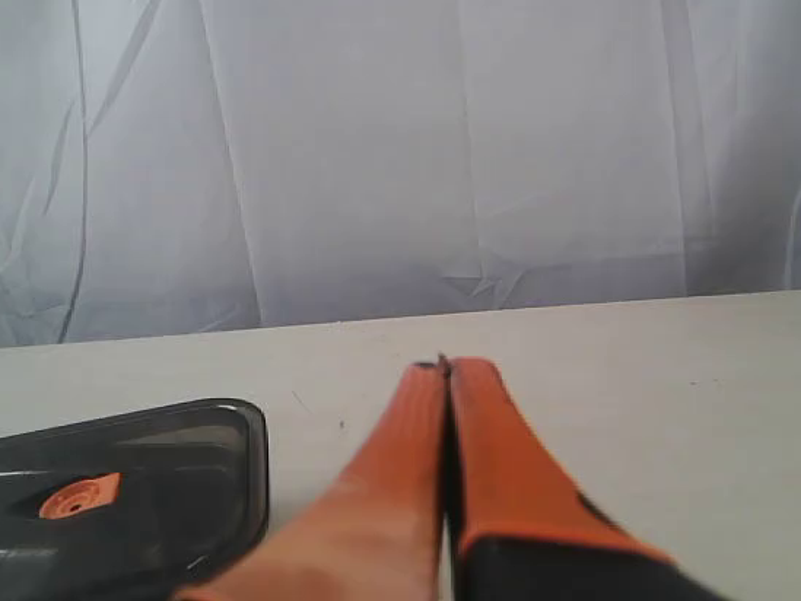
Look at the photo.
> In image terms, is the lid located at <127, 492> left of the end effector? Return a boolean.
True
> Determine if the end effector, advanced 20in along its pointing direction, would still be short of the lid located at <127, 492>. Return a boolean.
False
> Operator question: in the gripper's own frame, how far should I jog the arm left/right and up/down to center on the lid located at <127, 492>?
6.6in to the left; 7.6in down
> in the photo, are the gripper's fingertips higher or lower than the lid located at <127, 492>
Higher
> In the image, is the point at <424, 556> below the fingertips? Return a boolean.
True
